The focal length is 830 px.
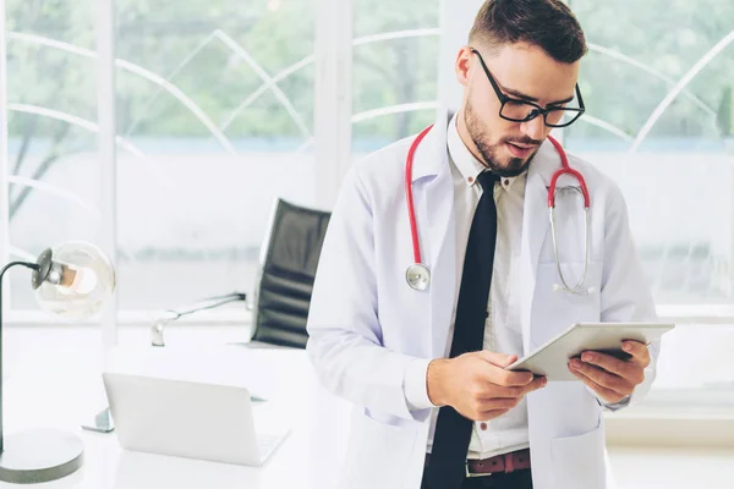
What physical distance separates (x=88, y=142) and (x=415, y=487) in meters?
3.71

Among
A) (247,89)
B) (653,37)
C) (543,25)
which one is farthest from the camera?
(247,89)

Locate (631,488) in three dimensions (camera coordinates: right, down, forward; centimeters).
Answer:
(90, 83, 282)

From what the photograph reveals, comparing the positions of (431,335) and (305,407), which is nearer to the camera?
(431,335)

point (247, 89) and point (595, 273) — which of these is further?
point (247, 89)

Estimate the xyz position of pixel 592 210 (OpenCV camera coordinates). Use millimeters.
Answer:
(367, -55, 1352)

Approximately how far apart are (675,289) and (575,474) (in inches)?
94.0

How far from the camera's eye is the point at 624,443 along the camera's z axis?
320 centimetres

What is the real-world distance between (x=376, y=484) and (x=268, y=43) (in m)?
3.02

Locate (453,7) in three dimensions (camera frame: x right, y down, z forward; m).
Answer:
(0.31, -0.85, 3.00)

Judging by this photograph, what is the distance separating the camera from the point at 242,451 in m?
1.59

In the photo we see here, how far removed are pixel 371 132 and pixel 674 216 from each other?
4.22ft

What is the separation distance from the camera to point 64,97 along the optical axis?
168 inches

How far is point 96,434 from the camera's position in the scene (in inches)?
69.3

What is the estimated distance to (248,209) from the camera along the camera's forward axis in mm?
4891

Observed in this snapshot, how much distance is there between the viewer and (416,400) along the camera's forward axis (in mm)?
1252

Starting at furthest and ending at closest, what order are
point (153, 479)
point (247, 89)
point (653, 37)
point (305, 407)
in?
point (247, 89) > point (653, 37) > point (305, 407) > point (153, 479)

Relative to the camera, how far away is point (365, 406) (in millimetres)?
1320

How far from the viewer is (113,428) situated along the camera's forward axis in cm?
178

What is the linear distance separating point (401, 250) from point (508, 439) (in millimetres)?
347

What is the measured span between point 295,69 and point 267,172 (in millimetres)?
1158

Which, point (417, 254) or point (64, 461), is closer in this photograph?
point (417, 254)

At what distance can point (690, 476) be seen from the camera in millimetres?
2918
